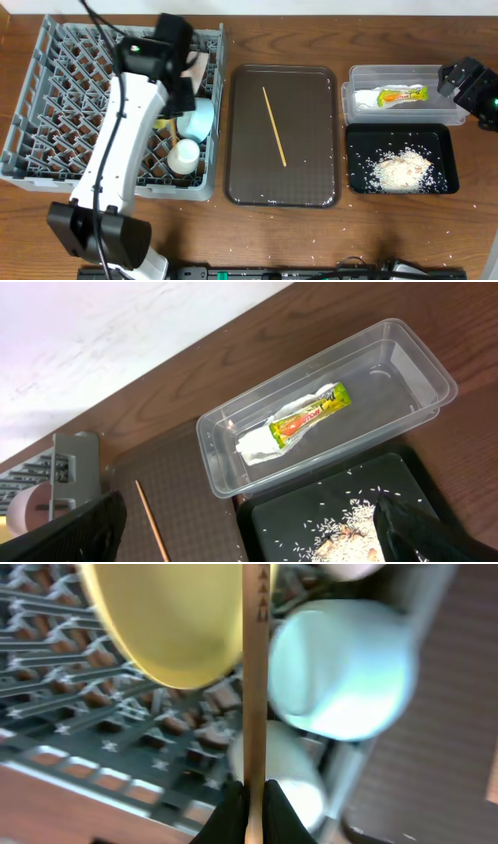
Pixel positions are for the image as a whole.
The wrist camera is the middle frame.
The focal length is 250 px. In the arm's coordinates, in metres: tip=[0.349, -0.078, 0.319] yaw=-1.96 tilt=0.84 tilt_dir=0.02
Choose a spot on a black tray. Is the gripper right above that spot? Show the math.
Black tray: at (281, 515)
Going straight down, the gripper lands at: (333, 507)
Offset right in the image ≈ -0.082 m
Offset up in the image ≈ -0.012 m
Image right, in the arm's axes = (cos(yaw), sin(yaw)) = (cos(-1.96), sin(-1.96)) = (-0.379, -0.925)
Image up, in the arm's axes = (-sin(yaw), cos(yaw)) = (0.925, -0.379)
Move = offset right · image right + offset up · image up = -0.082 · (-0.379, -0.925) + (-0.012) · (0.925, -0.379) = (0.020, 0.080) m
Target = tip + move = (0.349, -0.078) + (0.020, 0.080) = (0.369, 0.002) m
Length of the move = √(0.020² + 0.080²) = 0.082 m
Lined up (within 0.02 m)? 0.082 ≥ 0.02, so no
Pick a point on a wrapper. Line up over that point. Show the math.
Wrapper: at (300, 422)
Going straight down, the gripper lands at: (333, 507)
Offset right in the image ≈ -0.038 m
Offset up in the image ≈ 0.132 m
Image right, in the arm's axes = (cos(yaw), sin(yaw)) = (cos(-1.96), sin(-1.96)) = (-0.379, -0.925)
Image up, in the arm's axes = (-sin(yaw), cos(yaw)) = (0.925, -0.379)
Move = offset right · image right + offset up · image up = -0.038 · (-0.379, -0.925) + 0.132 · (0.925, -0.379) = (0.137, -0.015) m
Target = tip + move = (0.349, -0.078) + (0.137, -0.015) = (0.486, -0.093) m
Length of the move = √(0.137² + (-0.015)²) = 0.138 m
Lined up to begin with (within 0.02 m)? 0.138 ≥ 0.02, so no
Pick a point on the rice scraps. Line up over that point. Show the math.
Rice scraps: at (351, 531)
Going straight down, the gripper lands at: (333, 507)
Offset right in the image ≈ 0.021 m
Offset up in the image ≈ -0.031 m
Image right, in the arm's axes = (cos(yaw), sin(yaw)) = (cos(-1.96), sin(-1.96)) = (-0.379, -0.925)
Image up, in the arm's axes = (-sin(yaw), cos(yaw)) = (0.925, -0.379)
Move = offset right · image right + offset up · image up = 0.021 · (-0.379, -0.925) + (-0.031) · (0.925, -0.379) = (-0.037, -0.008) m
Target = tip + move = (0.349, -0.078) + (-0.037, -0.008) = (0.312, -0.086) m
Length of the move = √((-0.037)² + (-0.008)²) = 0.038 m
Lined up to begin with (within 0.02 m)? 0.038 ≥ 0.02, so no
